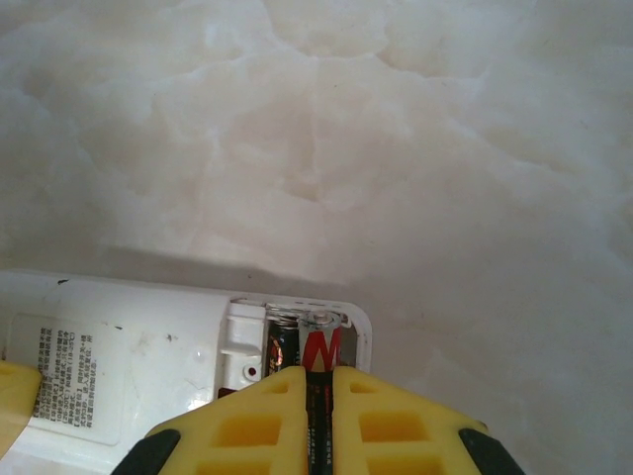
[INFO] the red label at pixel <315, 343> from gripper fingertips: 1 cm
